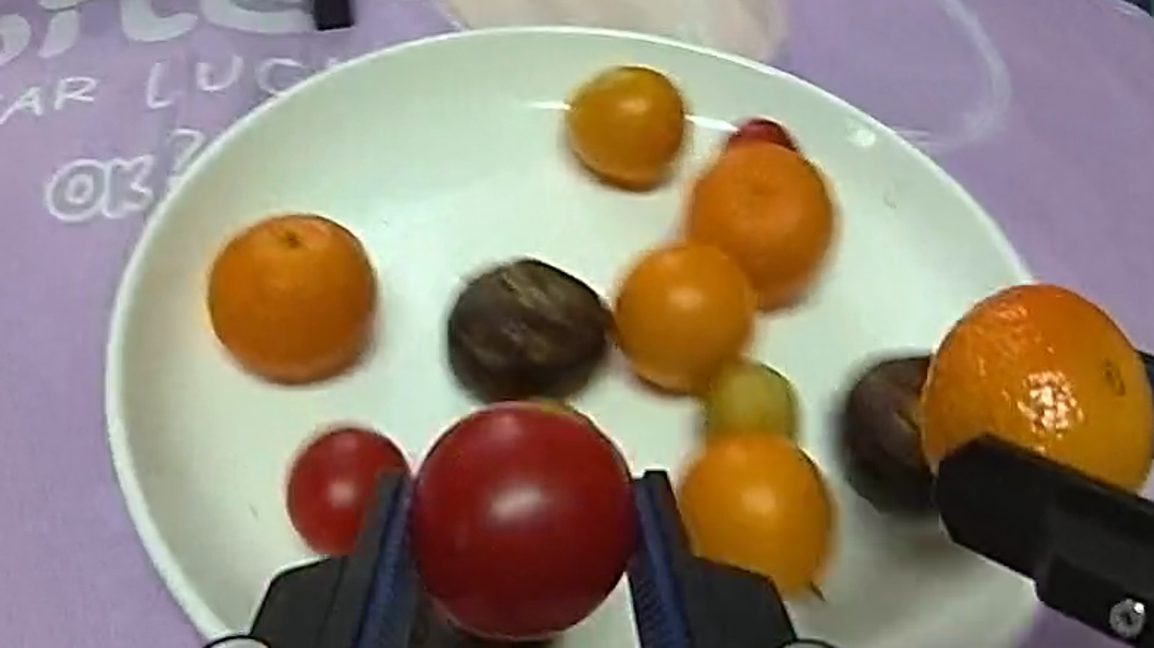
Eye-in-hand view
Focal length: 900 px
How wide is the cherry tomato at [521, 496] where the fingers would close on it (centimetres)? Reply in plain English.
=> The cherry tomato at [521, 496]: about 2.8 cm.
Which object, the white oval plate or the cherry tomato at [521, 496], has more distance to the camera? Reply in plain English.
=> The white oval plate is farther.
